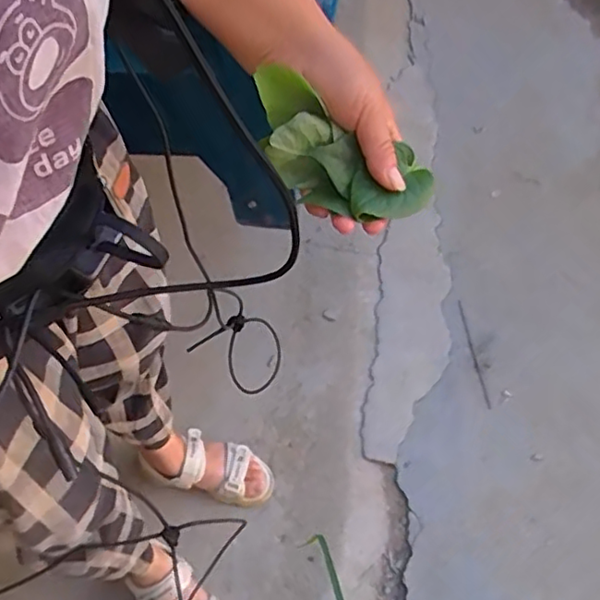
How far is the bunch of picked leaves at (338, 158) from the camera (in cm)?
39.9
